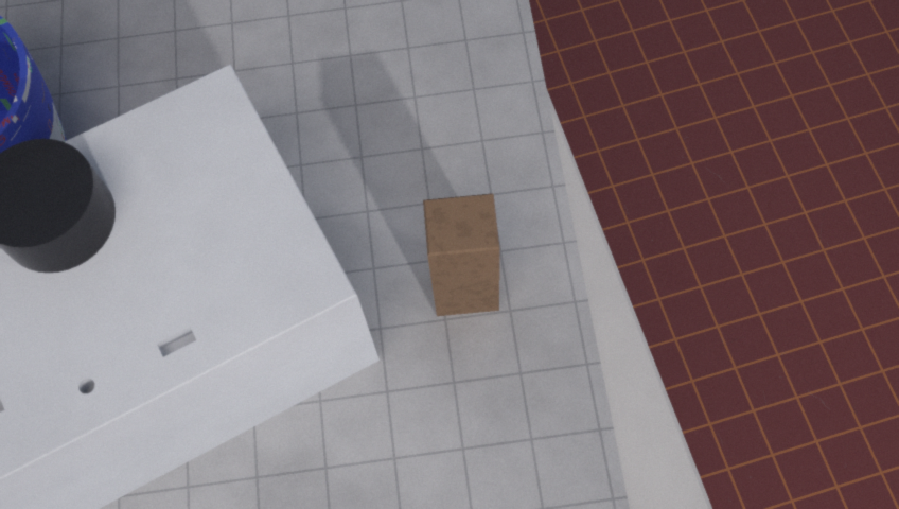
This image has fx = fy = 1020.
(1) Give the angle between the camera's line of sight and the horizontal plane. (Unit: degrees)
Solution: roughly 67°
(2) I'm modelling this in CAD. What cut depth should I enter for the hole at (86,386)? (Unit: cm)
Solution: roughly 0.8 cm
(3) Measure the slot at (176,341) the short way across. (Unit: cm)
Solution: roughly 0.6 cm
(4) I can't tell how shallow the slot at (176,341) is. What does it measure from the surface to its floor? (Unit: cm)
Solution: roughly 0.5 cm
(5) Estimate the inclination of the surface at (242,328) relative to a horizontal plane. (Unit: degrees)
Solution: roughly 0°
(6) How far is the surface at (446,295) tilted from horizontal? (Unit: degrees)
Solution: roughly 90°
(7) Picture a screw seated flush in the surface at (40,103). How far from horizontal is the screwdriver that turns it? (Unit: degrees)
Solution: roughly 5°
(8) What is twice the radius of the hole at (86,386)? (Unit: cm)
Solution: roughly 0.6 cm
